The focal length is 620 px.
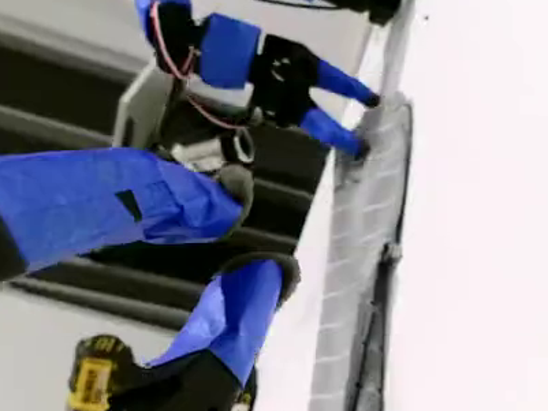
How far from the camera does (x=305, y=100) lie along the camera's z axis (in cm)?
55.5

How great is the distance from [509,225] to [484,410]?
79mm

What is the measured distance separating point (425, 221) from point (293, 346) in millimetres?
371

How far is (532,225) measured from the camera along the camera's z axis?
246 mm

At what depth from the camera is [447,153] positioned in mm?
375

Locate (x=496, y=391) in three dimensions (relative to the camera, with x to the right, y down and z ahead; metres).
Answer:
(0.086, 0.072, 0.234)

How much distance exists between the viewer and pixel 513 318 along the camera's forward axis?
23.9 centimetres

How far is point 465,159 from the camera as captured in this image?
342 millimetres

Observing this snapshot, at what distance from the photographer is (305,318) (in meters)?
0.68

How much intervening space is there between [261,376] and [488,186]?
24.69 inches

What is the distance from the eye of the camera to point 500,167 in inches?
11.53

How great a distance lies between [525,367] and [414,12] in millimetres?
441

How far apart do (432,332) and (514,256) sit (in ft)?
0.25

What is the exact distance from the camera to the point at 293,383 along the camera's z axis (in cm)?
64.3

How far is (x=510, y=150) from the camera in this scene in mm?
288

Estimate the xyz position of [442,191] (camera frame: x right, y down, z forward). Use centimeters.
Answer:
(10.1, -0.8, 36.4)

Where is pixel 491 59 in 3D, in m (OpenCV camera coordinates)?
(0.127, -0.085, 0.352)

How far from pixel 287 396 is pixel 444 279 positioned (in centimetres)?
38.2
